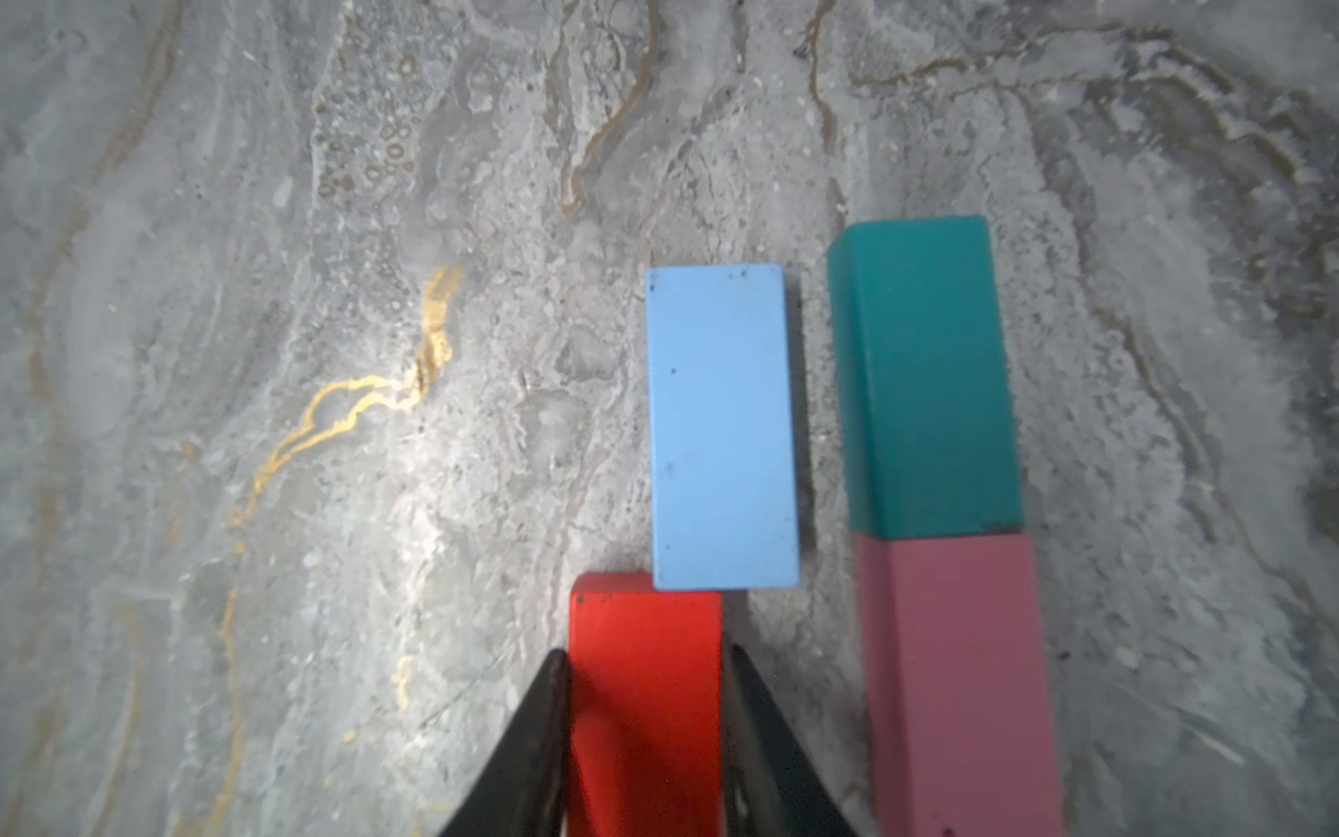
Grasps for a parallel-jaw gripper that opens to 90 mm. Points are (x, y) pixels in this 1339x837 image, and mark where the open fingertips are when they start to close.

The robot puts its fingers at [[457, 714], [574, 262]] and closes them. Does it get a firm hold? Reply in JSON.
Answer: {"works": false, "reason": "misses"}

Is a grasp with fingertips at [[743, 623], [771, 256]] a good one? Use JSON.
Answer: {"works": true}

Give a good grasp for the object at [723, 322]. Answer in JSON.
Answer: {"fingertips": [[664, 626], [752, 245]]}

